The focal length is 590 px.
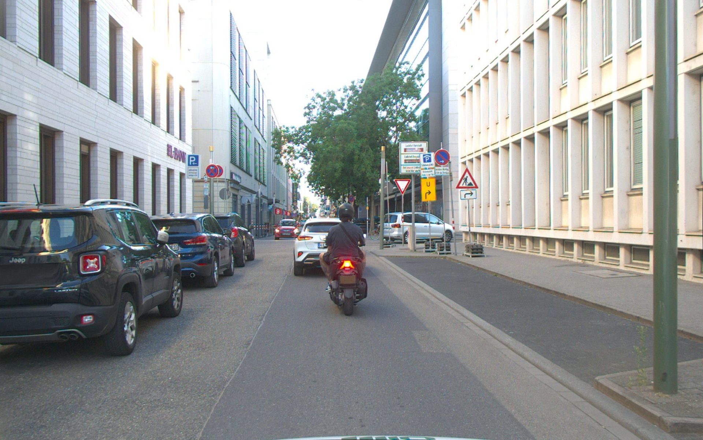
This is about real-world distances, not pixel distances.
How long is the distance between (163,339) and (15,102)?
8.36 meters

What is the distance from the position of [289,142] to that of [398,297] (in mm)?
35571

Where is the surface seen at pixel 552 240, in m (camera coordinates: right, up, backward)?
(6.29, -0.75, -19.04)

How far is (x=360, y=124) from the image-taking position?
142 ft

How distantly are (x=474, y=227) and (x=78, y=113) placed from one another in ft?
56.8

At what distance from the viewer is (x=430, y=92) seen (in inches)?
1980

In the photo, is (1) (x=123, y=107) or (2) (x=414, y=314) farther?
(1) (x=123, y=107)

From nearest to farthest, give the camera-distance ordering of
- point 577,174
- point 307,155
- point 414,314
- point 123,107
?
point 414,314, point 577,174, point 123,107, point 307,155

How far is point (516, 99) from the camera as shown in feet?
71.9

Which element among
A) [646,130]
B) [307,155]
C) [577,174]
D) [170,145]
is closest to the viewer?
[646,130]

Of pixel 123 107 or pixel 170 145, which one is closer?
pixel 123 107

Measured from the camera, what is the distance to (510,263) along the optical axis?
1714 cm

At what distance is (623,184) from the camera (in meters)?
14.1

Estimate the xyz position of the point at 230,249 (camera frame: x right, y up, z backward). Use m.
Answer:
(-3.30, -0.82, -15.37)

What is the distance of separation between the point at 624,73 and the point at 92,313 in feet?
42.2

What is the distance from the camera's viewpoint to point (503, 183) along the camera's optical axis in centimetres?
2318

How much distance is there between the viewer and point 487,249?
2435 centimetres

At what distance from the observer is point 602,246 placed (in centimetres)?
1541

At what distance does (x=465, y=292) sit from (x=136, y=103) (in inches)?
626

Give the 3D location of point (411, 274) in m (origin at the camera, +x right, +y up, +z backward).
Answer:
(1.50, -1.52, -16.31)

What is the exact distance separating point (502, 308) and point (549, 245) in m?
10.1

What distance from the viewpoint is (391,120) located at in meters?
42.3

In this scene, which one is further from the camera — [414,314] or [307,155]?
[307,155]
